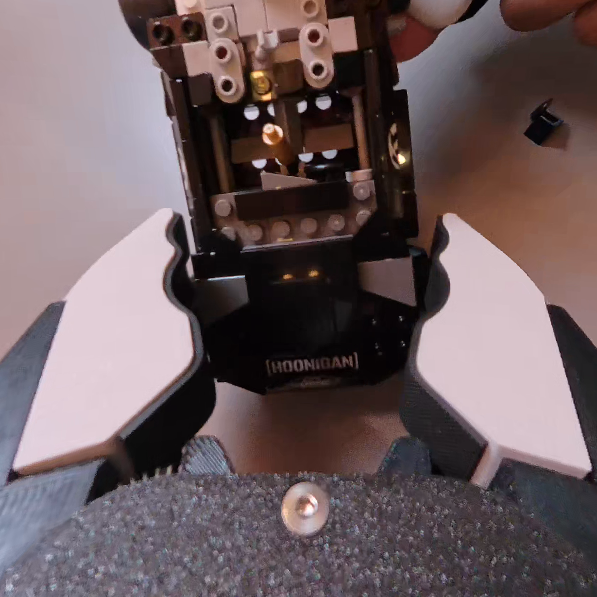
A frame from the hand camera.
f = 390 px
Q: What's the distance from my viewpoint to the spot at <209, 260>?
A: roughly 11.6 cm
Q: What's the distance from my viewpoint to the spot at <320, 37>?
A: roughly 9.1 cm
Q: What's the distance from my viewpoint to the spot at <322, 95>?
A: roughly 10.4 cm
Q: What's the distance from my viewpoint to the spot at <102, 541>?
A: roughly 5.2 cm
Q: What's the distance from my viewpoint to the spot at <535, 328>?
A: roughly 8.1 cm
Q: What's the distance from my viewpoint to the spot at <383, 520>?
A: roughly 5.3 cm
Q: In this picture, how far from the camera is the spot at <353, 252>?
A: roughly 11.0 cm
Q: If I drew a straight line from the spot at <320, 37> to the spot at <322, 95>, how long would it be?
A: roughly 1.5 cm
